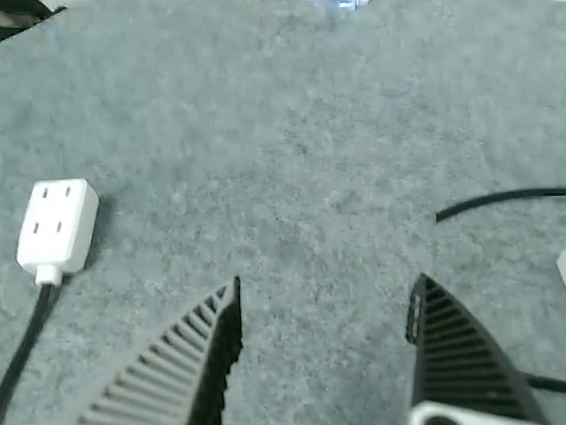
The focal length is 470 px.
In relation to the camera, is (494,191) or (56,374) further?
(494,191)

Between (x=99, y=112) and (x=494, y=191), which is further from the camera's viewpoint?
(x=99, y=112)

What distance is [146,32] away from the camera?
38.3 centimetres

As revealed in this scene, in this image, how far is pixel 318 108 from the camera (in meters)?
0.318

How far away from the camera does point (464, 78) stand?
333mm

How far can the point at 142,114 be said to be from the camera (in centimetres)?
31.9

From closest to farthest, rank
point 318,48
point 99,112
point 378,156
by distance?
point 378,156, point 99,112, point 318,48

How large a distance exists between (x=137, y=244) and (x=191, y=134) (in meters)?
0.088

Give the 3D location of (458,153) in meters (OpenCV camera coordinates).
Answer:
(0.108, -0.036, 0.286)

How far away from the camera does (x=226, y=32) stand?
380 mm

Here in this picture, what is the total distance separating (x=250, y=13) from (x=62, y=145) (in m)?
0.194

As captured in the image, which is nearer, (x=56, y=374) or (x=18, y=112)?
(x=56, y=374)

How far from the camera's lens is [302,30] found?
1.242 feet

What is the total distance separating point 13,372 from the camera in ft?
0.686

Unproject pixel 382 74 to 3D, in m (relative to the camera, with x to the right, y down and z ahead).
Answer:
(0.072, -0.101, 0.339)

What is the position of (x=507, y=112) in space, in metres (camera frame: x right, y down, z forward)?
(0.149, -0.066, 0.308)

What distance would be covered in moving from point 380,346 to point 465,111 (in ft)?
0.588

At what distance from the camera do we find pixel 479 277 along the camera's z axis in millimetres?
231

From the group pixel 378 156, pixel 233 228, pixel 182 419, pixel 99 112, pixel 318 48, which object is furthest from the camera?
pixel 318 48

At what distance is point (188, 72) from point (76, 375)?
0.226 m

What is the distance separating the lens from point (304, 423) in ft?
0.634

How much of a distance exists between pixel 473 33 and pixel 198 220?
10.51 inches

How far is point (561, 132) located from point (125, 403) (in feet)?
1.003
